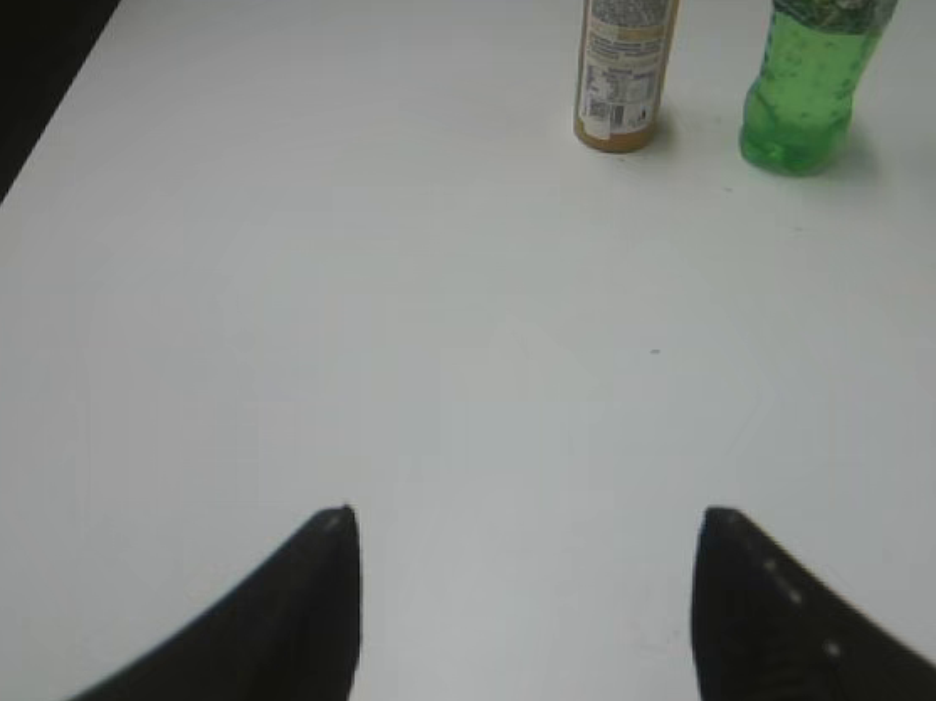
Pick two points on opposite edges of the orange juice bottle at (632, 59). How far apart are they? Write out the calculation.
Real size ≈ 5.1 cm
Edge pixels: (579, 53), (667, 64)
Size in the image = √((667 − 579)² + (64 − 53)²) = 89 px
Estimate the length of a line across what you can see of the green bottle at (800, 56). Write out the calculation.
Real size ≈ 5.5 cm
Edge pixels: (765, 42), (859, 80)
Size in the image = √((859 − 765)² + (80 − 42)²) = 101 px
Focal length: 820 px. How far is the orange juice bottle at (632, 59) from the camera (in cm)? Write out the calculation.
Depth = focal length × real size ÷ size in the image = 820 × 5.1 ÷ 89 = 47.0 cm
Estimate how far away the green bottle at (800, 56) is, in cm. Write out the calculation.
Depth = focal length × real size ÷ size in the image = 820 × 5.5 ÷ 101 = 44.7 cm
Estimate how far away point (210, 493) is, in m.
0.373
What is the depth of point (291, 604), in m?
0.089
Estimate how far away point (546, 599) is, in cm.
34.3
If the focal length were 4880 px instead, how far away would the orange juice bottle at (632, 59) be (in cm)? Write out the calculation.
Depth = focal length × real size ÷ size in the image = 4880 × 5.1 ÷ 89 = 279.6 cm
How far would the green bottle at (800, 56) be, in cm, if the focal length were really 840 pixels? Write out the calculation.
Depth = focal length × real size ÷ size in the image = 840 × 5.5 ÷ 101 = 45.7 cm
